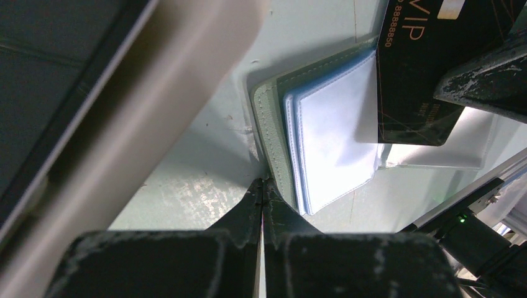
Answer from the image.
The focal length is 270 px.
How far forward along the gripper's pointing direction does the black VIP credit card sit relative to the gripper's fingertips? 4 cm
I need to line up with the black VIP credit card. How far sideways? right by 8 cm
